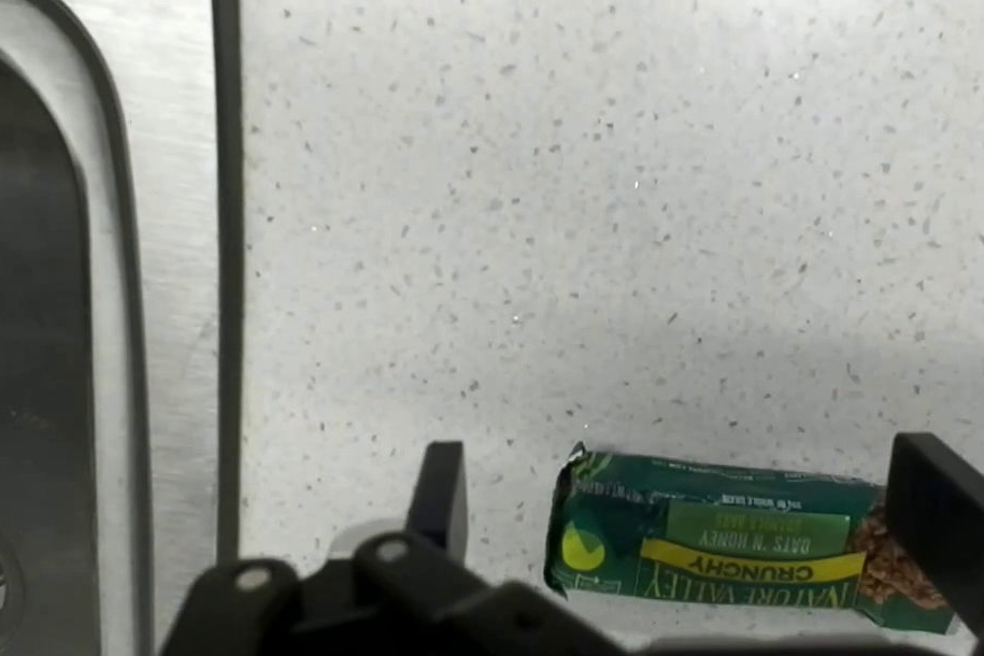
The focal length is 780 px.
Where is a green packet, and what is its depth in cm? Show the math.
Pixel: (676, 530)
Opposite edges: (747, 604), (761, 470)
Size in pixels = sqrt((761 - 747)^2 + (604 - 470)^2) = 135 px
True size: about 4.1 cm
Distance from the camera = focal length * true size / size in pixels = 780 * 4.1 / 135 = 23.7 cm
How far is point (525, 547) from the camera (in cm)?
26.2
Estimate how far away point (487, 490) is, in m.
0.257
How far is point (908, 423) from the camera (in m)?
0.243
